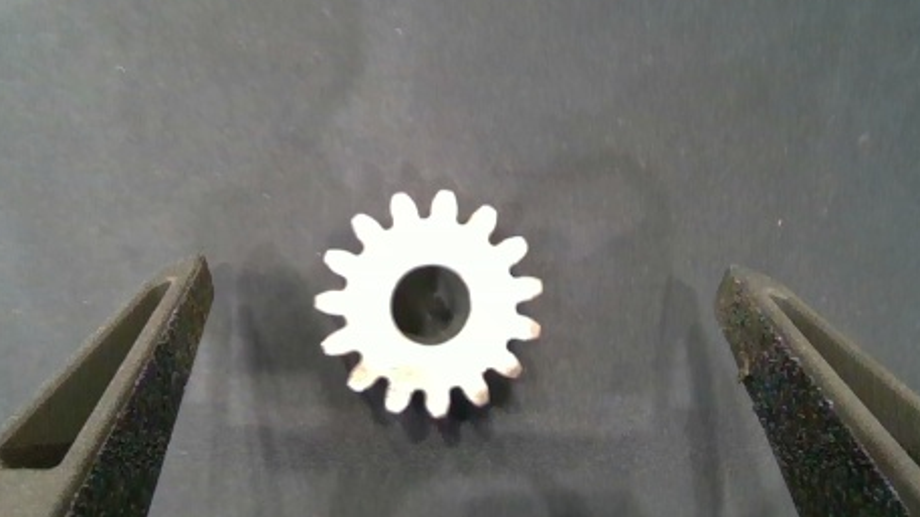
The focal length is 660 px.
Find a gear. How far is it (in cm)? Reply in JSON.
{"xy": [430, 299], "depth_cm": 14.4}
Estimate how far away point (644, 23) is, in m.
0.146
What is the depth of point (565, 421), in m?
0.149
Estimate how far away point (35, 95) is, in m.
0.137
